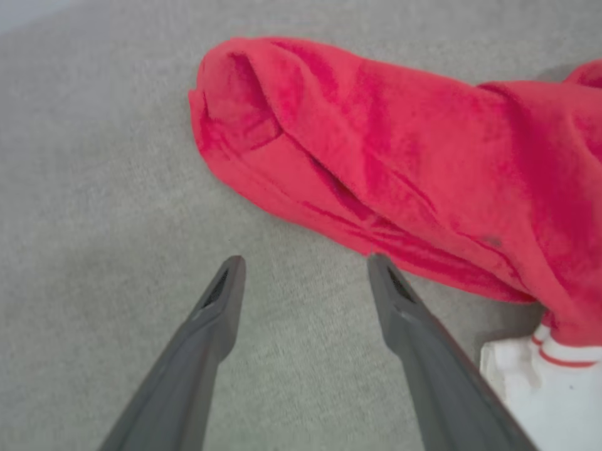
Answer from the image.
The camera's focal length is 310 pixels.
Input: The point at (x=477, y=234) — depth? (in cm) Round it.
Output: 17 centimeters.
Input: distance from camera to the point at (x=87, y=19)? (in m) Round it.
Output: 0.24 meters.
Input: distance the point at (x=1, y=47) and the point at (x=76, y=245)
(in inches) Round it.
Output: 7 inches.
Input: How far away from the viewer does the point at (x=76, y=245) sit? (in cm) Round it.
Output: 20 centimeters.
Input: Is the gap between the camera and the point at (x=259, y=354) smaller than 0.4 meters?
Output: Yes.
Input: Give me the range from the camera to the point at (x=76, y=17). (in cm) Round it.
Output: 25 centimeters.
